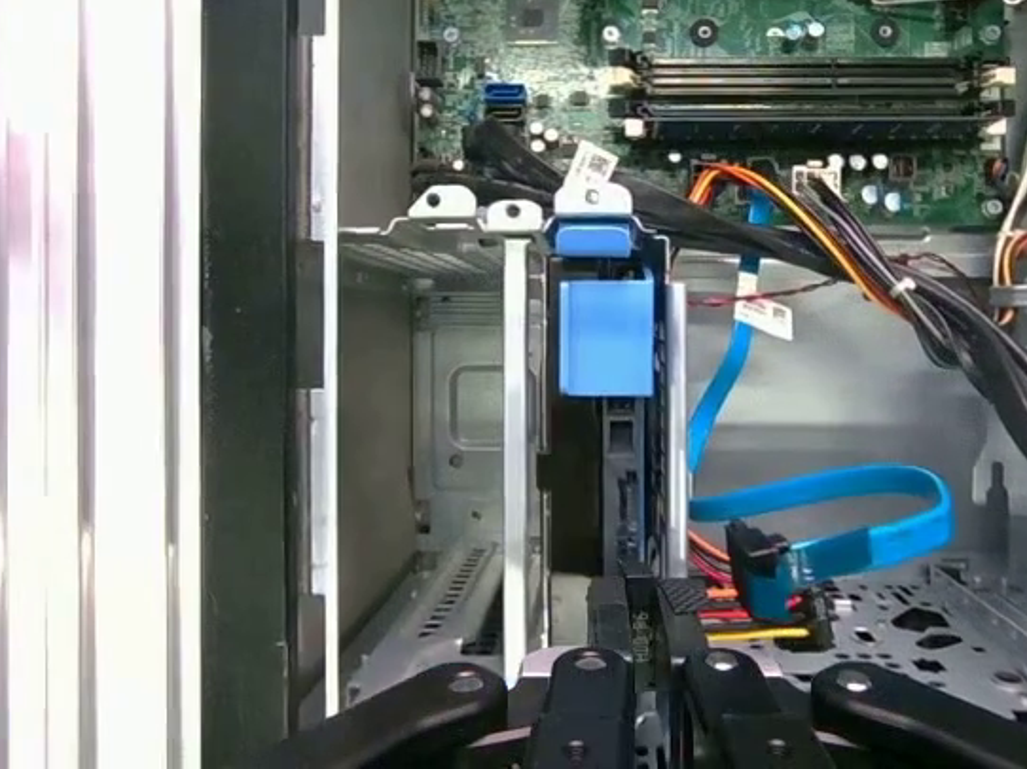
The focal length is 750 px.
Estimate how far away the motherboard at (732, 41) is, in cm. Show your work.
Real size ~ 24.3 cm
Edge pixels: (419, 38), (1005, 44)
Size in the image = sqrt((1005 - 419)**2 + (44 - 38)**2) = 586 px
Depth = focal length * real size / size in the image = 750 * 24.3 / 586 = 31.1 cm
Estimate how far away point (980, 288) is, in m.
0.313
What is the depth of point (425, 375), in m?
0.326
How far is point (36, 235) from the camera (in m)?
0.336
